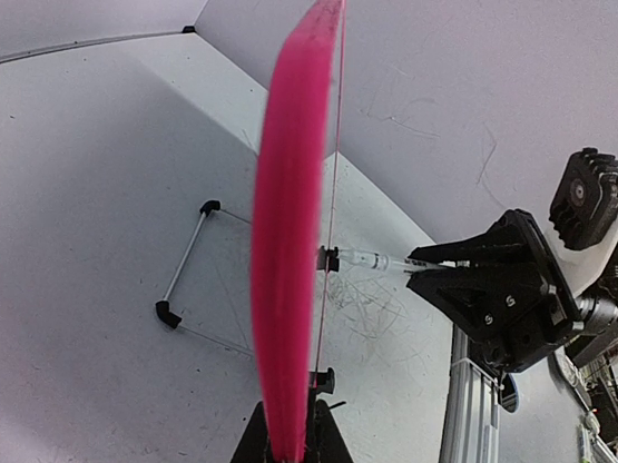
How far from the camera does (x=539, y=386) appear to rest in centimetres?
63.9

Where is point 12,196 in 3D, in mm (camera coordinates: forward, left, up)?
(255, 253, 28)

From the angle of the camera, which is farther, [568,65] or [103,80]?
[568,65]

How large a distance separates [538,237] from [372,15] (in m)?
0.543

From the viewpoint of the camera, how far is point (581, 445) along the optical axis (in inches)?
24.22

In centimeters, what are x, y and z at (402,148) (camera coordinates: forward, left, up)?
(69.7, -17.9, 15.7)

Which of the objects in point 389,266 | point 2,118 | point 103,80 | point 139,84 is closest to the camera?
point 389,266

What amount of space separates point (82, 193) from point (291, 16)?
0.544 meters

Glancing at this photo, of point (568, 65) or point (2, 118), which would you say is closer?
point (2, 118)

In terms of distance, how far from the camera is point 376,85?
0.660 metres

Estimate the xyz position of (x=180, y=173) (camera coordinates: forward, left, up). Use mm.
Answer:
(409, 145, 66)

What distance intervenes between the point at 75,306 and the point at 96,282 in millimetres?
30

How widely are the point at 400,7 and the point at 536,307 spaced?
1.899 ft

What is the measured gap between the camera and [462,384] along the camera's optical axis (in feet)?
1.560

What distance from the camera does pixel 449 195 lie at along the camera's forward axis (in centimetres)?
70.5

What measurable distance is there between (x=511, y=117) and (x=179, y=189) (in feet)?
1.862

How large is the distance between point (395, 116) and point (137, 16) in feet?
1.650

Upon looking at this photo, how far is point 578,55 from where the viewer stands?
497 millimetres

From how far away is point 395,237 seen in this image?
62.9cm

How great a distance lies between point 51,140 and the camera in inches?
12.38

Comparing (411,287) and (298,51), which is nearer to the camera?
(298,51)

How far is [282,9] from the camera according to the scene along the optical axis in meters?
0.650

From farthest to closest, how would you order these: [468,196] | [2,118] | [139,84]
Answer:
[468,196] > [139,84] > [2,118]
